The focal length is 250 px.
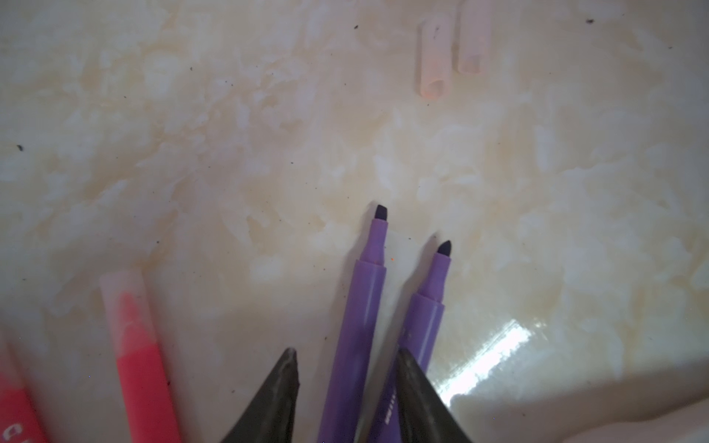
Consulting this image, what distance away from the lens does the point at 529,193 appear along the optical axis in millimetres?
126

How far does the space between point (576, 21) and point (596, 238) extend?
4.51 inches

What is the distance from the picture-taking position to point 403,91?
13.7 cm

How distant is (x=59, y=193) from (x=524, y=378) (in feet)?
0.83

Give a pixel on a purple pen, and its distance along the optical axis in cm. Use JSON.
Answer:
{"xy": [362, 303], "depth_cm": 10.9}

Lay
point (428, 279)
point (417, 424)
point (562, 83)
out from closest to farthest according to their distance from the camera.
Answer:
1. point (417, 424)
2. point (428, 279)
3. point (562, 83)

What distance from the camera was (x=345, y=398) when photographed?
10.5 centimetres

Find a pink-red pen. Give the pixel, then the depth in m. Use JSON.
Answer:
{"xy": [141, 368], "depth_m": 0.111}

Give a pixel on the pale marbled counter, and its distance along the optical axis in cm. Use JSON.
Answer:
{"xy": [192, 153], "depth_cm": 13.6}

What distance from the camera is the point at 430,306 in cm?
10.6

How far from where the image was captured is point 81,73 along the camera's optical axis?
146mm

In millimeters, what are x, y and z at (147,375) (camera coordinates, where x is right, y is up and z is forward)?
(-89, -65, 111)

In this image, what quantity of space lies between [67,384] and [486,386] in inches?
7.86

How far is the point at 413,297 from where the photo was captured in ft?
0.37

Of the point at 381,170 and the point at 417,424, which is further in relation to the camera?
the point at 381,170

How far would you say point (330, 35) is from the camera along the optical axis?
5.66 inches

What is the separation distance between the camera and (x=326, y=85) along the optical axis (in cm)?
13.9

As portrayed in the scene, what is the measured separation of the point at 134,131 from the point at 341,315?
0.487ft

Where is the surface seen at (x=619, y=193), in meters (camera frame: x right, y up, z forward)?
(0.137, 0.013, 0.124)
